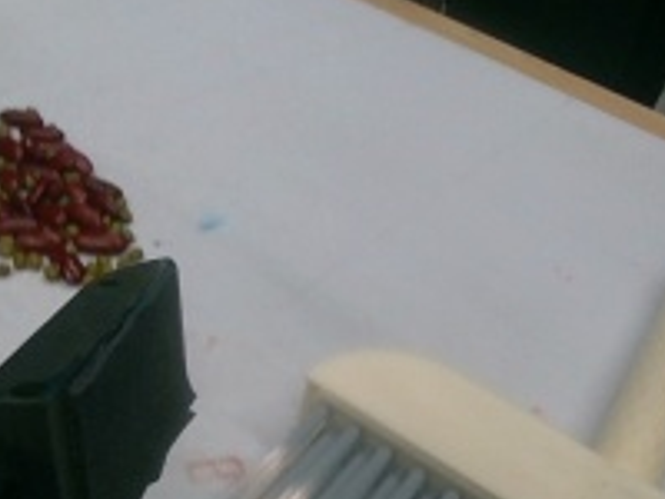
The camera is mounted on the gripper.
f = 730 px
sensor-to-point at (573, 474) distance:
7.4 in.
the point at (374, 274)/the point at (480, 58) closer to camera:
The point at (374, 274).
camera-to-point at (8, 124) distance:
11.4 in.
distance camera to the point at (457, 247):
11.2 in.
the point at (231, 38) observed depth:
15.9 in.
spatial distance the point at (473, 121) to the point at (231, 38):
5.5 in.
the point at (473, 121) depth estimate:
15.1 in.
